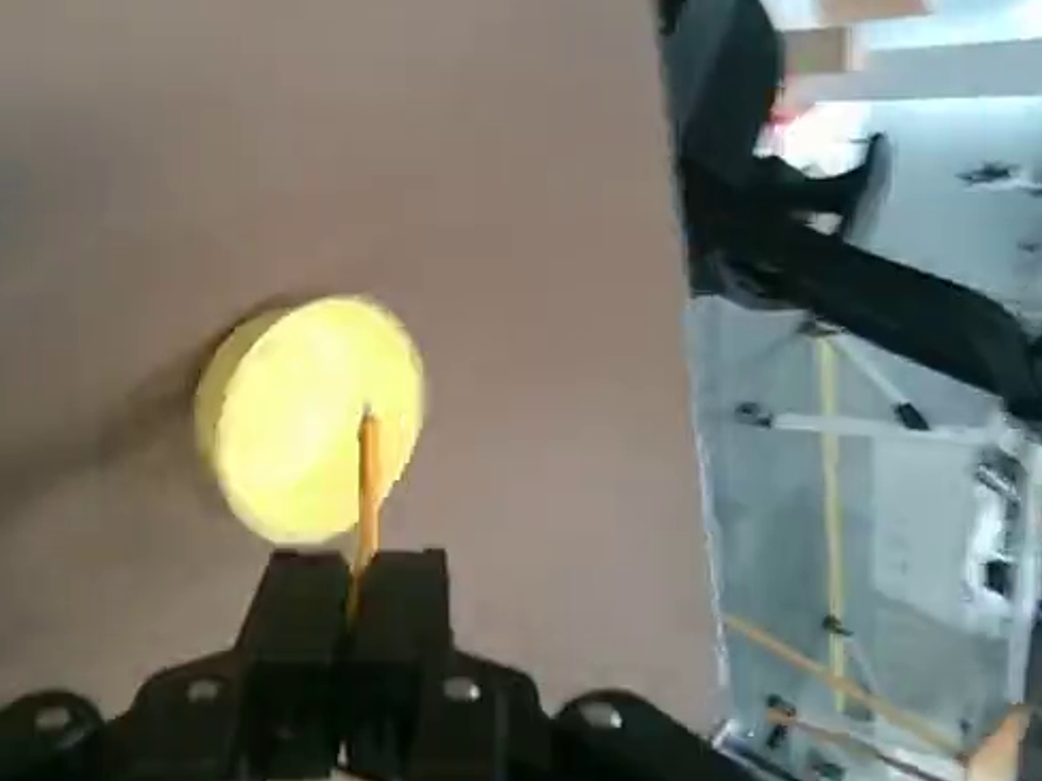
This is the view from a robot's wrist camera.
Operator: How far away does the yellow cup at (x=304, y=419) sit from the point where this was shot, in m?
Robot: Approx. 0.435 meters.
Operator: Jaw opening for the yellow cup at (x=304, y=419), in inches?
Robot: Approx. 4.6 inches.
